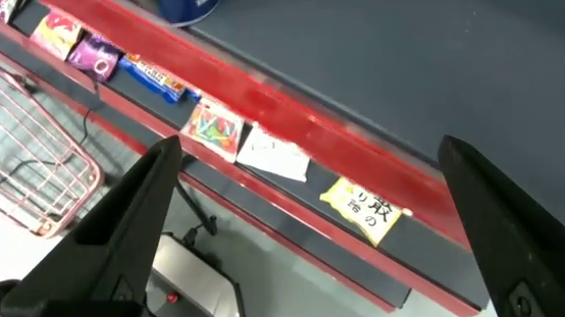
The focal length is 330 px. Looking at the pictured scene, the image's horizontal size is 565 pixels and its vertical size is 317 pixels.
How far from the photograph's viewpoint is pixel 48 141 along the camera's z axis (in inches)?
47.98

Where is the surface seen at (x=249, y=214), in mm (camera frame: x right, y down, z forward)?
(-99, 174, 1030)

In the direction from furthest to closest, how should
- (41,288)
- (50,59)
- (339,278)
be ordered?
1. (339,278)
2. (50,59)
3. (41,288)

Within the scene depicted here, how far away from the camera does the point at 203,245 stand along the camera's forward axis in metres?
1.10

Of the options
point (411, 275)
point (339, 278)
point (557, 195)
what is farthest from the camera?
point (339, 278)

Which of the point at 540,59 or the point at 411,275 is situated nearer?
the point at 540,59

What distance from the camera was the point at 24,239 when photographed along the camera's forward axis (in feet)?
3.71

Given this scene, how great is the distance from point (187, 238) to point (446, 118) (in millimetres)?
1004

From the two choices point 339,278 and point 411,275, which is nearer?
point 411,275

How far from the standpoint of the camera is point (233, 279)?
42.25 inches

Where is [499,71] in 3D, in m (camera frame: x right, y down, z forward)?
(0.149, -0.060, 0.229)

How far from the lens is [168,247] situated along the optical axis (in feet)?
3.31

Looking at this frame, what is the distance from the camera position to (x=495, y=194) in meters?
0.09

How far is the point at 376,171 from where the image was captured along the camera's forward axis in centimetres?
22.0

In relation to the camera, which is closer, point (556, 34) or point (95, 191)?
point (556, 34)

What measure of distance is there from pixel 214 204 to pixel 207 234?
4.03 inches

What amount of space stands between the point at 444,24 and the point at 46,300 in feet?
0.89

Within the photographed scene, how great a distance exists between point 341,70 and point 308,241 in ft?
2.71

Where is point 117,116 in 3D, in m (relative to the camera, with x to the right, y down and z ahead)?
(-0.562, -0.142, 1.148)

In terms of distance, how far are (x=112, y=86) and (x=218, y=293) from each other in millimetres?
620

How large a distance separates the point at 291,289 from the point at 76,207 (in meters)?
0.75

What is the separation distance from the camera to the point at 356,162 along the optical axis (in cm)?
22.4

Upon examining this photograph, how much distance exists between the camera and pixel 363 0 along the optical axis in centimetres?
25.1
